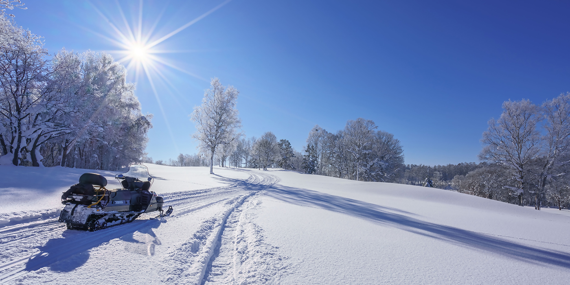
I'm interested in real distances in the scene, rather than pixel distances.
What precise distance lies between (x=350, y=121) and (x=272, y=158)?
20.5 metres

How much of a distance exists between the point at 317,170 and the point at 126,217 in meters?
37.7

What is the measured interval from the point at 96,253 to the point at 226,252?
185cm

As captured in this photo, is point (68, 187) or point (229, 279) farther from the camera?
point (68, 187)

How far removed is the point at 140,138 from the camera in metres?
21.5

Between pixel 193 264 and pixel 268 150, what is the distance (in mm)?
39400

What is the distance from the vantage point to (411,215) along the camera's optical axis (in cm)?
790

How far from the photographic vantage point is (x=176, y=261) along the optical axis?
9.36ft

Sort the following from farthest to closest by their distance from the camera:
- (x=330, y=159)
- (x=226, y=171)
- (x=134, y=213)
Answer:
(x=330, y=159)
(x=226, y=171)
(x=134, y=213)

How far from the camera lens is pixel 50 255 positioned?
108 inches

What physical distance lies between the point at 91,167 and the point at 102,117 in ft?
29.6

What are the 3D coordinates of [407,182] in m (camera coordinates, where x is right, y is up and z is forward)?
(33.07, -10.80, 54.00)

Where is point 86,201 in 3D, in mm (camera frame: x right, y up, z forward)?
(-3806, -1136, 3844)

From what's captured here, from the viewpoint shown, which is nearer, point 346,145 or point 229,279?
point 229,279

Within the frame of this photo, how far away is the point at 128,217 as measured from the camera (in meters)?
4.86

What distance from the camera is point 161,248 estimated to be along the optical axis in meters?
3.27

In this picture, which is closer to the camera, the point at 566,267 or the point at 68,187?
the point at 566,267

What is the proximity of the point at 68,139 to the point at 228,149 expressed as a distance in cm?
1239

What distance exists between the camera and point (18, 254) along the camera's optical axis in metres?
2.70

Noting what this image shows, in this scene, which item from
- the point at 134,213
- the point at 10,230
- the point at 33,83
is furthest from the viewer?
the point at 33,83

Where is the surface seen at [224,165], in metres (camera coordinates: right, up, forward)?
(-16.63, -6.44, 55.12)

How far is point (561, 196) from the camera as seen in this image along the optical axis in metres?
18.8

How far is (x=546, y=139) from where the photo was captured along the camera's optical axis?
15.6 m
